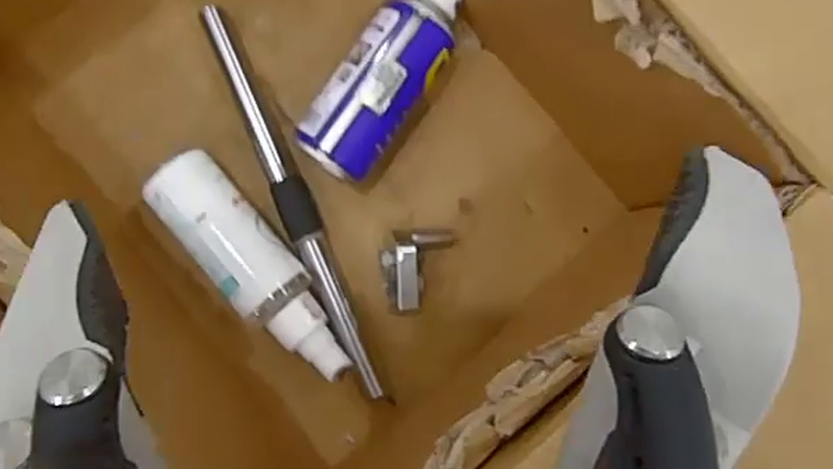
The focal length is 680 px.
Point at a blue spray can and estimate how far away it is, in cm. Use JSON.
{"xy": [403, 48], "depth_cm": 33.2}
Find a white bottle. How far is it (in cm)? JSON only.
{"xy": [228, 239], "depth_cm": 31.5}
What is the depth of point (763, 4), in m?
0.212
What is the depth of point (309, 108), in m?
0.334
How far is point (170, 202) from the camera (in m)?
0.317
